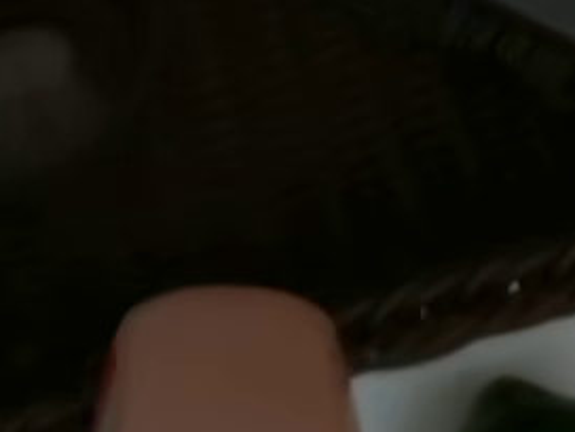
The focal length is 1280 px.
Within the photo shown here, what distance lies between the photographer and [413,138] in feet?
1.191

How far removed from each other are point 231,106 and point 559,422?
0.123 meters

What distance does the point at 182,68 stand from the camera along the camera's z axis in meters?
0.362

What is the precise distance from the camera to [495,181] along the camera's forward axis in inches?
14.28

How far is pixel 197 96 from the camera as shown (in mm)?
361

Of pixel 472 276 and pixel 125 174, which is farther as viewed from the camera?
pixel 125 174

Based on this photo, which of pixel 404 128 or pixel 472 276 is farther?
pixel 404 128

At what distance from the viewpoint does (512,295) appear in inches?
10.80

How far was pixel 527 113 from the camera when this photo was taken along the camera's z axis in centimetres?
36.3

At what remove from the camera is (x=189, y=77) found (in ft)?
1.187

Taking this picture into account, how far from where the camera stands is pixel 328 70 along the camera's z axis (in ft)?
1.194

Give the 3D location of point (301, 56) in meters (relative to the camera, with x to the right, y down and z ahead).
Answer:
(0.004, -0.045, 0.364)

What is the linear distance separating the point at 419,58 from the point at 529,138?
0.124ft

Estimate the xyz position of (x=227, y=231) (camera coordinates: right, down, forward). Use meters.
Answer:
(-0.017, 0.004, 0.358)

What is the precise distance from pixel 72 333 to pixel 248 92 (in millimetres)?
84

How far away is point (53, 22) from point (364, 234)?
4.17 inches

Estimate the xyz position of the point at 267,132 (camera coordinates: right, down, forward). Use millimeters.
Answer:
(-6, -23, 361)

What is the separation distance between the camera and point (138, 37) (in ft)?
1.188

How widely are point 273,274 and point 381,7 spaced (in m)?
0.077

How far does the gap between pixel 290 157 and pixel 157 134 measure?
0.125 feet

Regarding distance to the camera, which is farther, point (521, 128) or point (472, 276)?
point (521, 128)
